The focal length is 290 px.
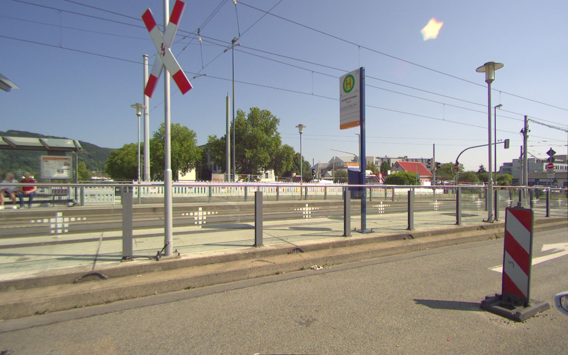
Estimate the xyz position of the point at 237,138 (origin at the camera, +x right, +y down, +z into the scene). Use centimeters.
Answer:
(-1188, -962, 7136)

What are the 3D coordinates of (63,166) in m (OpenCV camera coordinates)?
(-9.30, -0.53, 12.18)

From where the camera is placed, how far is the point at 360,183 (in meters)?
6.07

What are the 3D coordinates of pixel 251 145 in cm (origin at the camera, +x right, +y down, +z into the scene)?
(-780, -739, 6633)

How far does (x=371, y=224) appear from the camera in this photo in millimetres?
7353

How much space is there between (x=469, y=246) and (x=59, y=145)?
14817 mm

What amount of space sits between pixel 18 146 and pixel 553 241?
17817 millimetres

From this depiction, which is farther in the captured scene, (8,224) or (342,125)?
(8,224)

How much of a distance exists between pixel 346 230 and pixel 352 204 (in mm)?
9583

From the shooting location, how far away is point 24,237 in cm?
636

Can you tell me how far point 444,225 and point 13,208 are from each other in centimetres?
1319

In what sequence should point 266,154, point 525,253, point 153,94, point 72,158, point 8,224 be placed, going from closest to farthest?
point 153,94, point 525,253, point 8,224, point 72,158, point 266,154

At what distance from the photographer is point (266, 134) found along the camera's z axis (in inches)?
2849

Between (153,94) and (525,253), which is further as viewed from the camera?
(525,253)

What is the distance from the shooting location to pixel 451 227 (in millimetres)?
7427

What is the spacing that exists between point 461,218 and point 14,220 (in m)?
13.1

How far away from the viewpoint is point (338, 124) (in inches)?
279

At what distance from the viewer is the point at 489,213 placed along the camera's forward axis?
33.5 feet

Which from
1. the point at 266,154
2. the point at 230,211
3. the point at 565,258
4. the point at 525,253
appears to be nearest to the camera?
the point at 565,258

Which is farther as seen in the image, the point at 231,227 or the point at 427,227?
the point at 427,227

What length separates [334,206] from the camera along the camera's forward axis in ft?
46.9

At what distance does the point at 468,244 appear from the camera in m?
6.74

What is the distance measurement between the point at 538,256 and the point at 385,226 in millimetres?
2951
